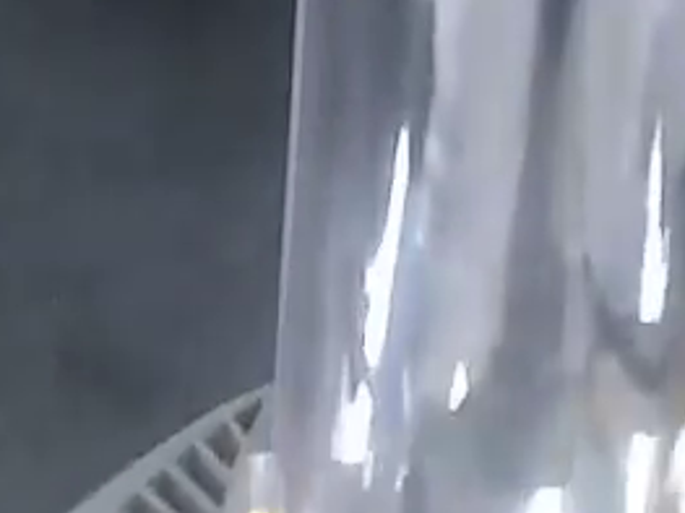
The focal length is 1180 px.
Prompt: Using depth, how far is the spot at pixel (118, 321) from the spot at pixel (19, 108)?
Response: 1.4 inches

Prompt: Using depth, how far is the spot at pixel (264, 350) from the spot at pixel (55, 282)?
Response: 1.2 inches

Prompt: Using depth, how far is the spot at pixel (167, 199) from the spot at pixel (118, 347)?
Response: 1.0 inches

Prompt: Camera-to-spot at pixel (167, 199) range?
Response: 6.6 inches

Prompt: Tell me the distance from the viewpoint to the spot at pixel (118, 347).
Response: 7.0 inches

